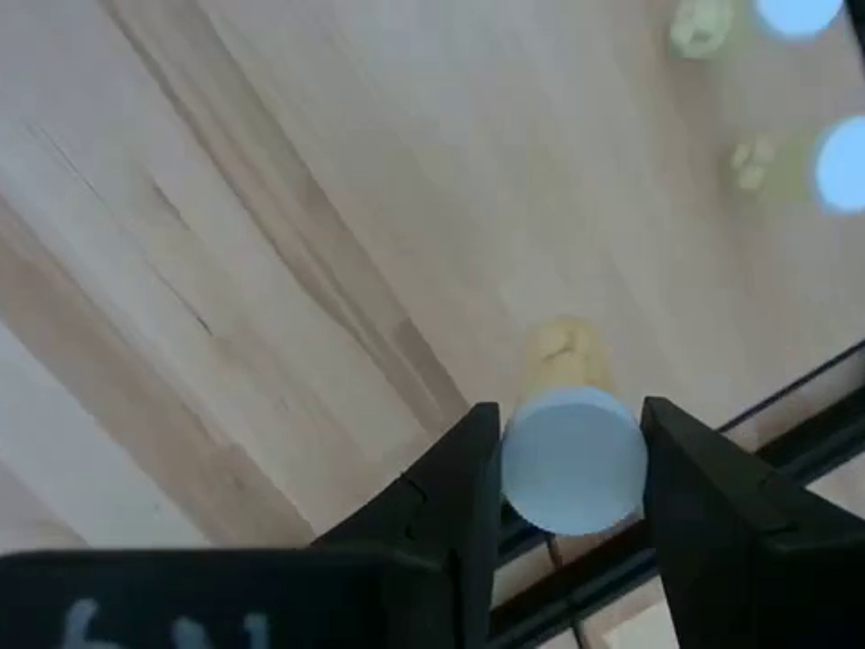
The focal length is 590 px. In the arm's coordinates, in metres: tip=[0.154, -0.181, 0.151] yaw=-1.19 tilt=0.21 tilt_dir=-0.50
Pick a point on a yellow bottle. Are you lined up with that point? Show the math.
Yellow bottle: pixel (570, 458)
Going straight down, the gripper lands at: (558, 427)
Offset right in the image ≈ -0.002 m
Offset up in the image ≈ 0.000 m
Image right, in the arm's axes = (cos(yaw), sin(yaw)) = (cos(-1.19), sin(-1.19)) = (0.372, -0.928)
Image up, in the arm's axes = (-sin(yaw), cos(yaw)) = (0.928, 0.372)
Move = offset right × image right + offset up × image up = -0.002 × (0.372, -0.928) + 0.000 × (0.928, 0.372) = (-0.001, 0.002) m
New position = tip + move = (0.154, -0.181) + (-0.001, 0.002) = (0.153, -0.179) m
Length of the move = √((-0.001)² + 0.002²) = 0.002 m
Lined up (within 0.02 m)? 0.002 < 0.02, so yes
